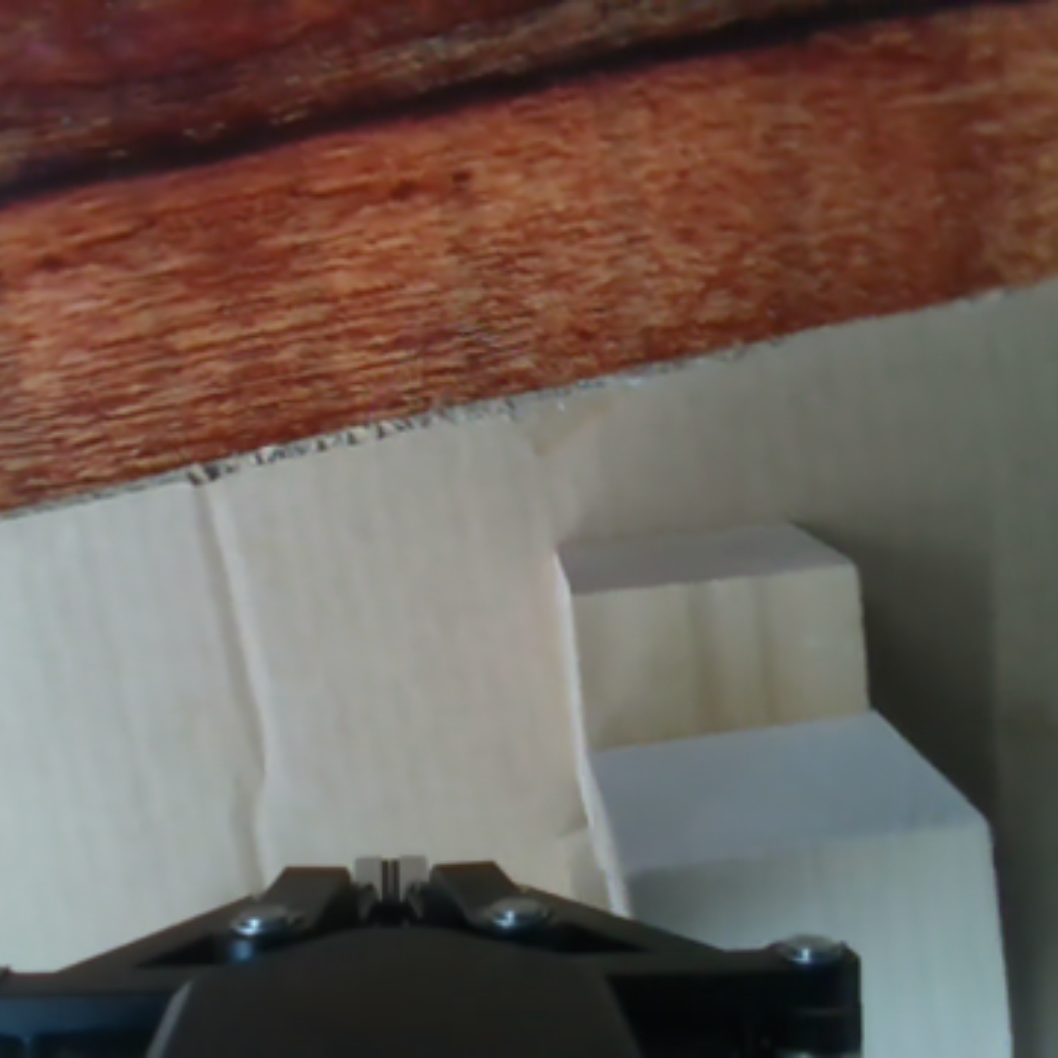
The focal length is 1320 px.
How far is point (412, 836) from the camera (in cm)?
34.4
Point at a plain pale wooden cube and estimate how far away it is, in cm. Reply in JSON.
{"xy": [721, 612], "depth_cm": 27.2}
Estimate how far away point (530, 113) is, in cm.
32.4
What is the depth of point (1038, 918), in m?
0.34
